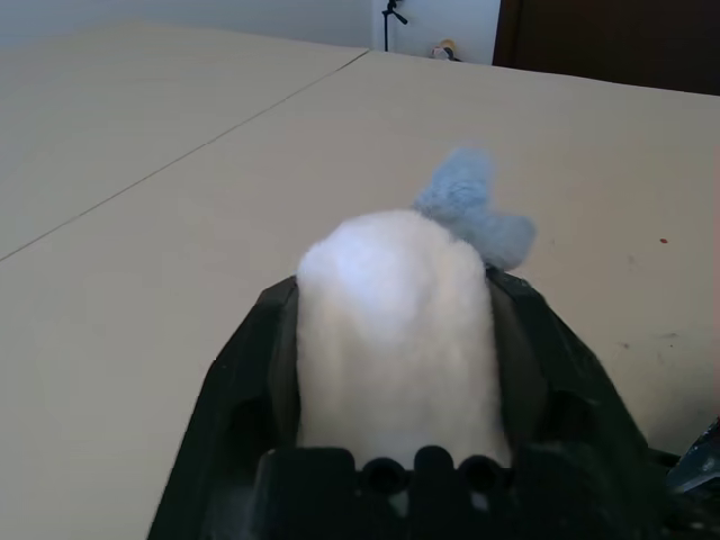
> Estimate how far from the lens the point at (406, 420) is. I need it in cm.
10.1 cm
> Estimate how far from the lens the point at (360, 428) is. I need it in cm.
10.3 cm
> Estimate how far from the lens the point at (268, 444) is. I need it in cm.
8.5 cm
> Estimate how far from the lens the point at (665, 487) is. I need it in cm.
6.5 cm
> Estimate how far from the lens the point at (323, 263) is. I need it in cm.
12.0 cm
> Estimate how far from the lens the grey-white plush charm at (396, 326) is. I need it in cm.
10.8 cm
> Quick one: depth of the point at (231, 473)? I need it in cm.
7.1 cm
